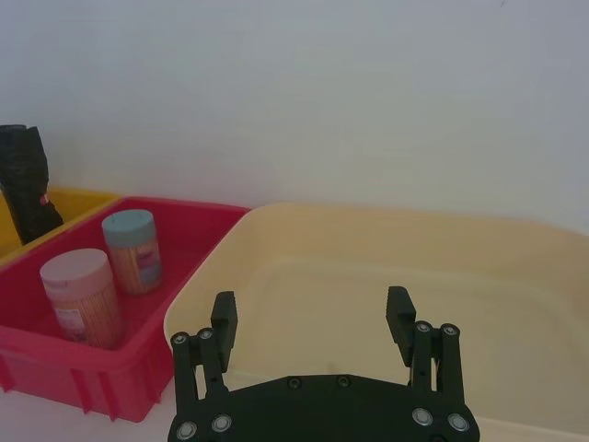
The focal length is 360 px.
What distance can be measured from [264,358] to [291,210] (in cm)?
17.0

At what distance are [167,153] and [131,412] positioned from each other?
0.984 feet

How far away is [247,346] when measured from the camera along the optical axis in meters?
0.331

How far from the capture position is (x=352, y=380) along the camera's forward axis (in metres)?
0.112

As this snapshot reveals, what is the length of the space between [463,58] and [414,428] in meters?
0.320

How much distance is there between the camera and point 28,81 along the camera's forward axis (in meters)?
0.448

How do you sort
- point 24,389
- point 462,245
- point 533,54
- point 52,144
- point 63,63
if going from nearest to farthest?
point 24,389 → point 533,54 → point 462,245 → point 63,63 → point 52,144

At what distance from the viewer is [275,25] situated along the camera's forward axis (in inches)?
13.76

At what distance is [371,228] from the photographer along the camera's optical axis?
1.341 feet

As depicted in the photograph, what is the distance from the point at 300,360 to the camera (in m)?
0.318

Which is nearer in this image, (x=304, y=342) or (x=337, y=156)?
(x=304, y=342)

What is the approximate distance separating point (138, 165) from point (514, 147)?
432 mm

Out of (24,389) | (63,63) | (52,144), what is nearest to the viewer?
(24,389)

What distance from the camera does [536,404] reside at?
275 mm

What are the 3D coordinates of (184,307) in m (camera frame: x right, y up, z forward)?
(-0.082, -0.064, 0.267)

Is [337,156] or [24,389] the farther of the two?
[337,156]

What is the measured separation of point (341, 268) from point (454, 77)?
0.231 metres

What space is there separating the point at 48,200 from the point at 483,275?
516mm

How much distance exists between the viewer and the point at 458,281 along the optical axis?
40.1 centimetres

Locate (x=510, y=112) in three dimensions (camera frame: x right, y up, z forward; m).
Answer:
(0.196, 0.099, 0.327)

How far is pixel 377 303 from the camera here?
378 mm

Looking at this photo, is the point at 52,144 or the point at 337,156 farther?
the point at 52,144

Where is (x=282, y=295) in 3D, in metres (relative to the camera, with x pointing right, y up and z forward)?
(-0.015, -0.080, 0.391)
